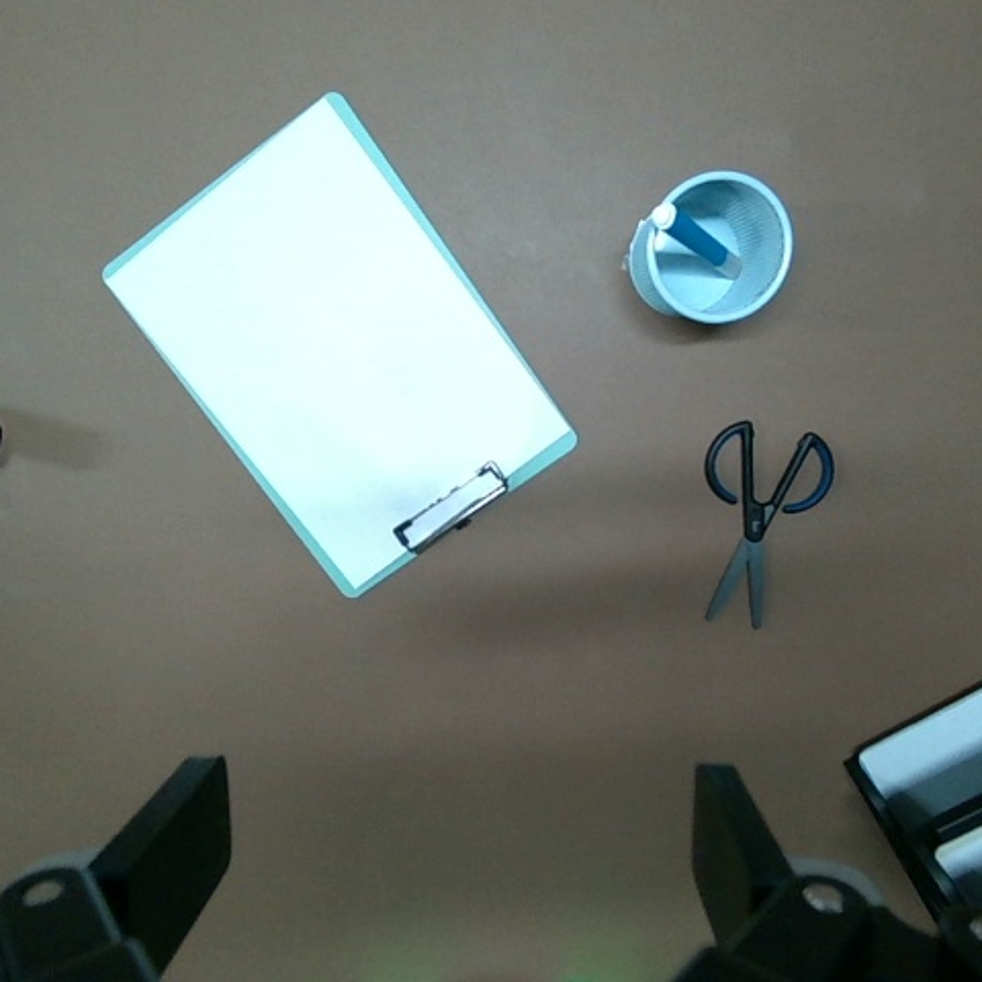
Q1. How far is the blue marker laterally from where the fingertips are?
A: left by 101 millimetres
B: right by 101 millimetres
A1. B: right by 101 millimetres

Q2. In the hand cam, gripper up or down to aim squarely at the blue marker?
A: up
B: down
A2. A: up

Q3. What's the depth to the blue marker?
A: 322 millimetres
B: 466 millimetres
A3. B: 466 millimetres

